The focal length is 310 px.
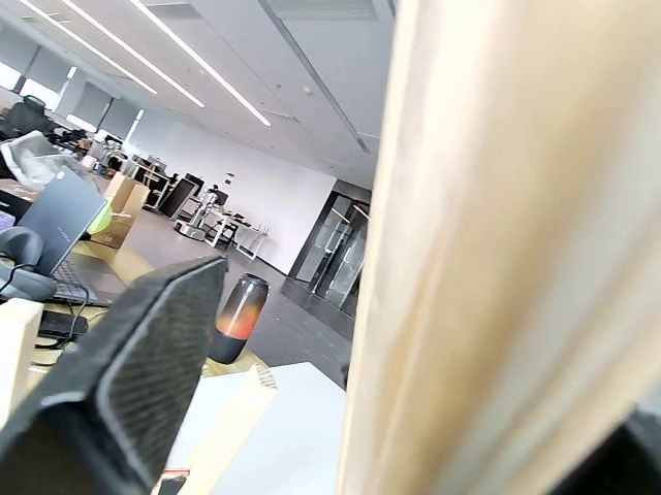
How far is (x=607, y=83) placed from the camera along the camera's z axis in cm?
7.2

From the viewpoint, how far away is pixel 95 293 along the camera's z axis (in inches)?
31.72

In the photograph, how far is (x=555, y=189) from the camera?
62 millimetres

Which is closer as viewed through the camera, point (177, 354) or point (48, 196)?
point (177, 354)

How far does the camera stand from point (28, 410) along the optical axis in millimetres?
46

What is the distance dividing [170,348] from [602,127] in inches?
4.19

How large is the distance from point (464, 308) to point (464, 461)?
1.35 inches

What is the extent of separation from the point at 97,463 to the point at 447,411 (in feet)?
0.217

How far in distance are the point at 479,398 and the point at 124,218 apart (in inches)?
55.20

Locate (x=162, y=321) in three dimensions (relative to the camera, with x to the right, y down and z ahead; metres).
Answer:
(-0.035, 0.013, 0.065)

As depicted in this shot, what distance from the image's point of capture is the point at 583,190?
0.058 meters

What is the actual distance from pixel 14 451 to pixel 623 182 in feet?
0.347

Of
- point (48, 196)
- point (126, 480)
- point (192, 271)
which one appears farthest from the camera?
point (48, 196)

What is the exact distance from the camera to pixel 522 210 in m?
0.062

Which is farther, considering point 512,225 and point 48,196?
point 48,196

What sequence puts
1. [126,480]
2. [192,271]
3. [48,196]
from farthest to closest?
[48,196] → [192,271] → [126,480]

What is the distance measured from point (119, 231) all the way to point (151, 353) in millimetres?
1372

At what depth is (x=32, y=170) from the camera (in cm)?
125.6

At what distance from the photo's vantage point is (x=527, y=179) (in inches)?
2.74

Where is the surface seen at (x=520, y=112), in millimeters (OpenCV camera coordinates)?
(48, -36, 78)

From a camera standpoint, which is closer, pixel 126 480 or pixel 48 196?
pixel 126 480

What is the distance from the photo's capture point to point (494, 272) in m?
0.060

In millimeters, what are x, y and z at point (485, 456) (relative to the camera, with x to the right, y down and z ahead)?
(33, 42, 66)
